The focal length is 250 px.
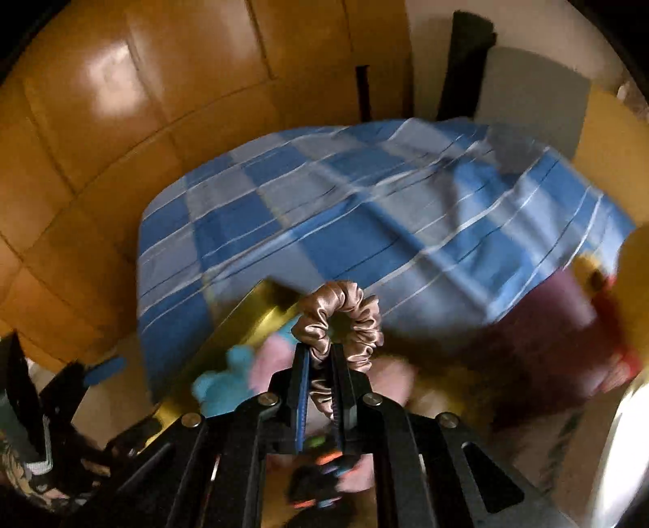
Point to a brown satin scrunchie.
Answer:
(344,321)

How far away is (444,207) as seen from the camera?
0.349m

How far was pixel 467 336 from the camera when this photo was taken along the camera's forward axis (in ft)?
0.761

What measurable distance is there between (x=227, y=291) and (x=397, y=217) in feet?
0.888

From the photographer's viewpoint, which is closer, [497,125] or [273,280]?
[273,280]

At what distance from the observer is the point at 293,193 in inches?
17.40

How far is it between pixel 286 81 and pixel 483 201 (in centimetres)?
77.3

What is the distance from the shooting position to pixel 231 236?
40.6cm

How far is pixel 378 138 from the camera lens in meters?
0.541

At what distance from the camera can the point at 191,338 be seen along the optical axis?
0.980 feet

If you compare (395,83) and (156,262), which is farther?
(395,83)

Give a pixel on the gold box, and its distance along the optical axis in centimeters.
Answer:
(247, 321), 27.6 centimeters

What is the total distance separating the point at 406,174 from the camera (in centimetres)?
42.1

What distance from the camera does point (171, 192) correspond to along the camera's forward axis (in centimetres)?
57.8

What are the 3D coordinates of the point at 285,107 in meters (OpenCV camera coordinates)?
(-0.122, -0.646, 0.745)

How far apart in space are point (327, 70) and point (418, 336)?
99.0cm

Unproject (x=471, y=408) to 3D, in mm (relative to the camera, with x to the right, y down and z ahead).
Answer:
(136, 111, 172)

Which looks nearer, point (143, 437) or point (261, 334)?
point (143, 437)

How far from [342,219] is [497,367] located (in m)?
0.291
